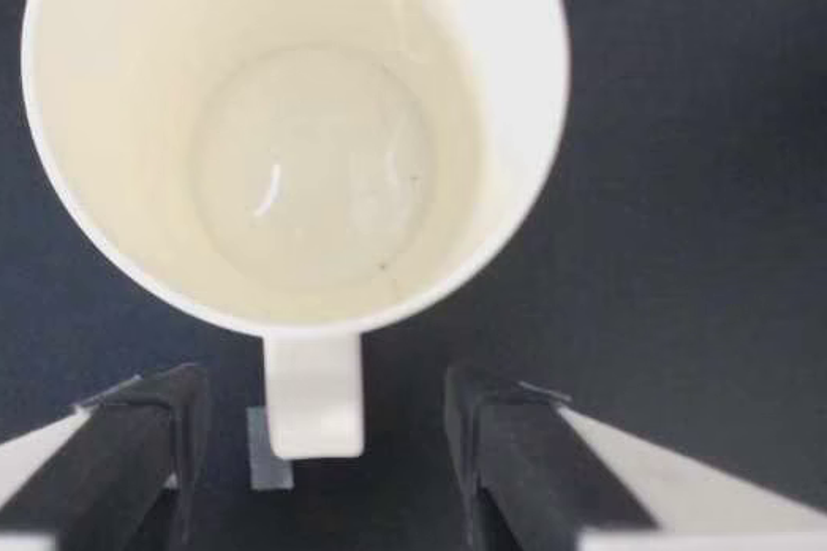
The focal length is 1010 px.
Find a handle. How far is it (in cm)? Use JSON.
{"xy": [317, 404], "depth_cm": 16.2}
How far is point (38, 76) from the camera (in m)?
0.146
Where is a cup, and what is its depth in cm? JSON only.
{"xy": [291, 176], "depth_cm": 22.7}
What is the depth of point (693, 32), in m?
0.228
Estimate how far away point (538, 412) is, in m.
0.099
